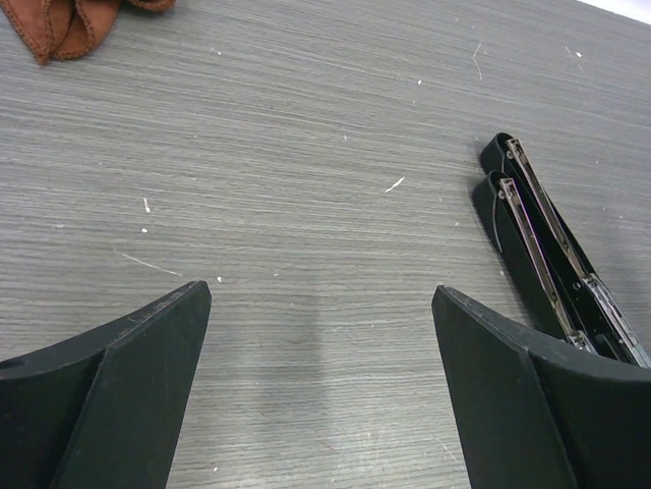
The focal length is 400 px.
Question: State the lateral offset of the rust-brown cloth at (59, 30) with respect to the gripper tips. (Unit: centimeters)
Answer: The sideways correction needed to align the end effector with the rust-brown cloth at (59, 30) is 17.6 cm left.

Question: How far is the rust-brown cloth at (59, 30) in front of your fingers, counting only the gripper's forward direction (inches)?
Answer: The forward distance from the fingertips along the gripper's pointing direction to the rust-brown cloth at (59, 30) is 7.7 in.

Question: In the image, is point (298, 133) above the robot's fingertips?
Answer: Yes.

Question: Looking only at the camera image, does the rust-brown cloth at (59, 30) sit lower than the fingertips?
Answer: No.

